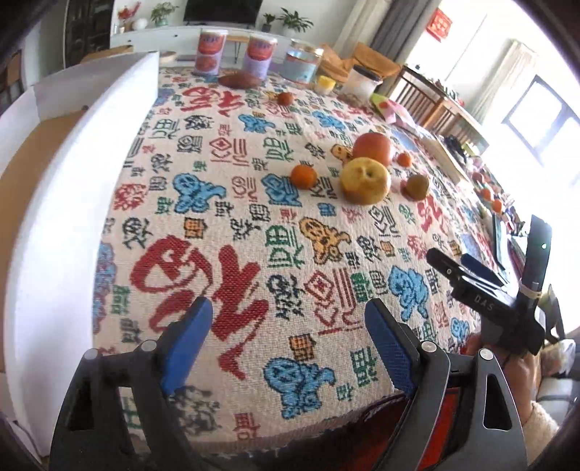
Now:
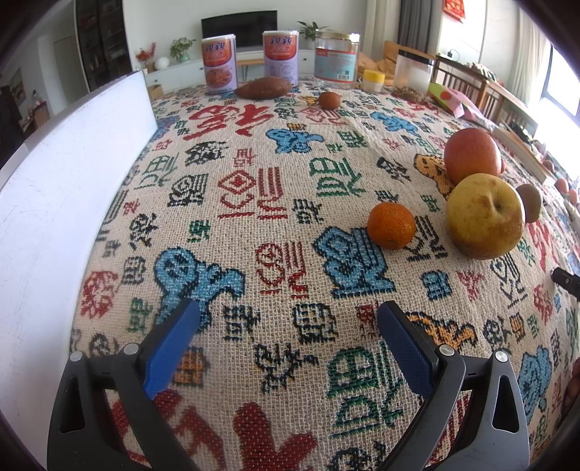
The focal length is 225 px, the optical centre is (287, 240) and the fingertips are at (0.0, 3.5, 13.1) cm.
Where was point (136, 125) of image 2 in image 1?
[149, 93]
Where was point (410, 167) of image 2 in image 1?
[327, 151]
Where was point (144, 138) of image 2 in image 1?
[150, 103]
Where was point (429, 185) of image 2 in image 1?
[337, 163]
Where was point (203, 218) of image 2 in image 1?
[202, 160]
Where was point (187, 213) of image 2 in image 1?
[191, 157]
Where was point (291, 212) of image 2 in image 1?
[251, 164]
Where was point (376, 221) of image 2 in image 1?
[295, 173]
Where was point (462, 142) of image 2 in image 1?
[364, 139]
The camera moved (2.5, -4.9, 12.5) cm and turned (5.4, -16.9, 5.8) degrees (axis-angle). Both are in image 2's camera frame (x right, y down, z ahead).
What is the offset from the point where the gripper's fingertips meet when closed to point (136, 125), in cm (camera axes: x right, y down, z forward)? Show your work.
Match in image 1: (149, 93)
Lens distortion: too large to triangulate
Estimated depth ≈ 19.7 cm
Right of the camera ≈ -17.9 cm
Down from the camera ≈ -13.7 cm
Offset = (right, down, depth) − fingertips = (-17.9, -13.7, 19.7) − (0.0, 3.5, 13.1) = (-17.9, -17.2, 6.6) cm
Between the fingers? no
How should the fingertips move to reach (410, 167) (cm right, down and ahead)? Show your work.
Match in image 1: (327, 151)
Lens distortion: too large to triangulate
Estimated depth ≈ 19.4 cm
Right of the camera ≈ 12.5 cm
Down from the camera ≈ -7.3 cm
Offset = (right, down, depth) − fingertips = (12.5, -7.3, 19.4) − (0.0, 3.5, 13.1) = (12.5, -10.8, 6.3) cm
Between the fingers? no
